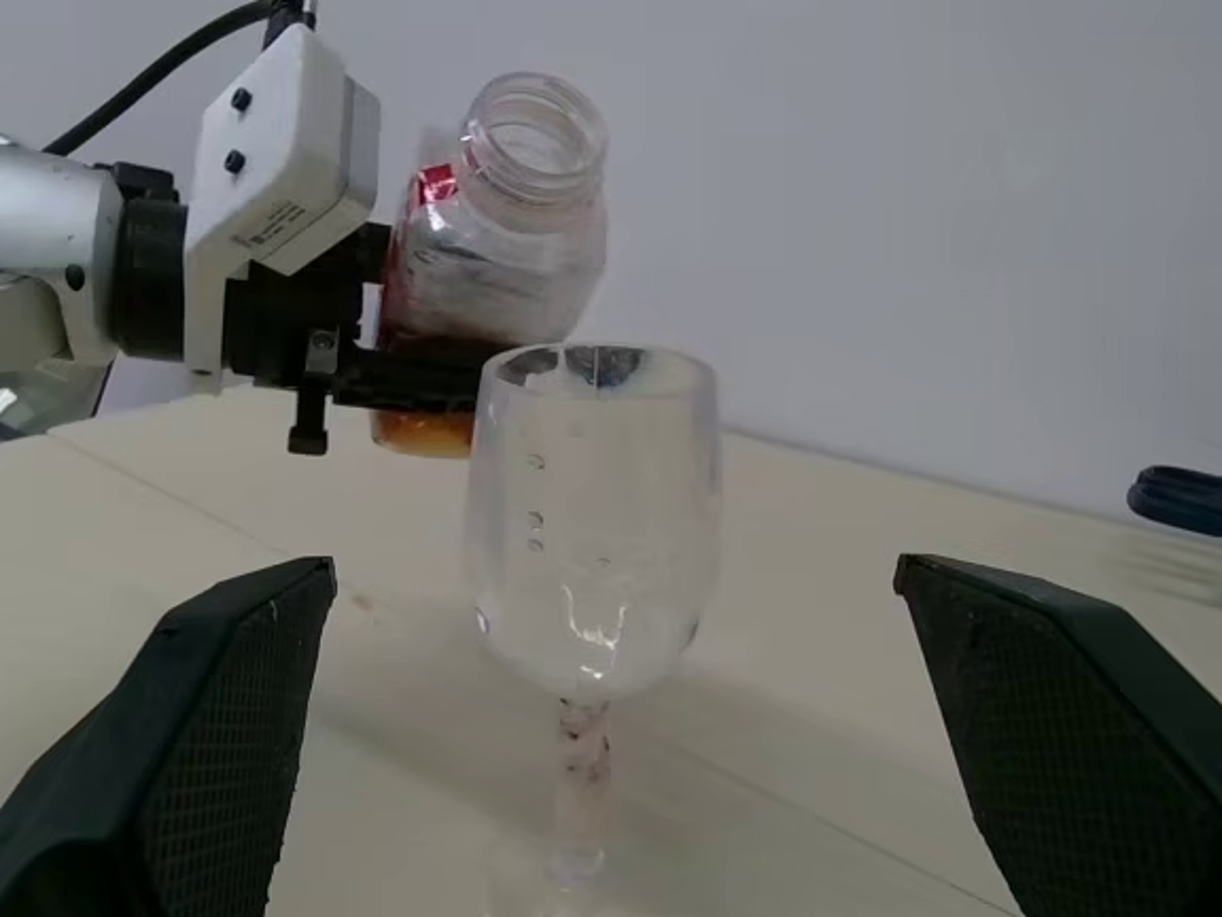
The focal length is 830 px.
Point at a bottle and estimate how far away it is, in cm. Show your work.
Location: (495, 232)
Edges: (406, 205), (604, 230)
Apparent size = √((604 − 406)² + (230 − 205)²) = 200 px
Actual size ≈ 5.3 cm
Distance = focal length × actual size / apparent size = 830 × 5.3 / 200 = 22.0 cm
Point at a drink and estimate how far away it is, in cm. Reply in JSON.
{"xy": [421, 431], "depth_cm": 26.5}
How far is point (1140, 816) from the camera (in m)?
0.06
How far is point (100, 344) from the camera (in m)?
0.24
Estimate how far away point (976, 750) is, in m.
0.09
